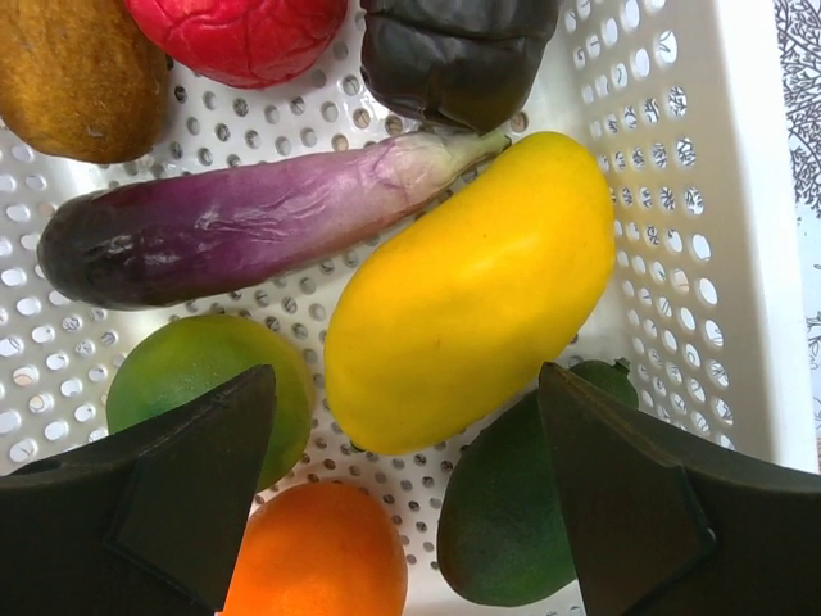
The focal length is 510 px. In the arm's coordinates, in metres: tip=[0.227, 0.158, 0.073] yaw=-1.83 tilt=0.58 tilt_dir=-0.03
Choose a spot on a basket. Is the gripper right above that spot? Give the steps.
Basket: at (665, 86)
Where the gripper would land: (407, 374)
Gap right in the picture ≈ 0.061 m
Gap up in the picture ≈ 0.078 m
Picture right, in the arm's axes = (cos(yaw), sin(yaw)) = (cos(-1.83), sin(-1.83)) = (-0.256, -0.967)
Picture up, in the arm's axes = (-sin(yaw), cos(yaw)) = (0.967, -0.256)
Move = gap right × picture right + gap up × picture up = 0.061 × (-0.256, -0.967) + 0.078 × (0.967, -0.256) = (0.060, -0.079) m
Goal = tip + move = (0.227, 0.158) + (0.060, -0.079) = (0.287, 0.079) m
Length of the move = √(0.060² + (-0.079)²) = 0.099 m
Lined up (within 0.02 m)? 0.099 ≥ 0.02, so no
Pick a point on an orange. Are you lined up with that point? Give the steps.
Orange: at (321, 552)
Where the gripper would land: (407, 374)
Gap right in the picture ≈ -0.032 m
Gap up in the picture ≈ -0.074 m
Picture right, in the arm's axes = (cos(yaw), sin(yaw)) = (cos(-1.83), sin(-1.83)) = (-0.256, -0.967)
Picture up, in the arm's axes = (-sin(yaw), cos(yaw)) = (0.967, -0.256)
Move = gap right × picture right + gap up × picture up = -0.032 × (-0.256, -0.967) + (-0.074) × (0.967, -0.256) = (-0.063, 0.050) m
Goal = tip + move = (0.227, 0.158) + (-0.063, 0.050) = (0.164, 0.208) m
Length of the move = √((-0.063)² + 0.050²) = 0.080 m
Lined up (within 0.02 m)? 0.080 ≥ 0.02, so no
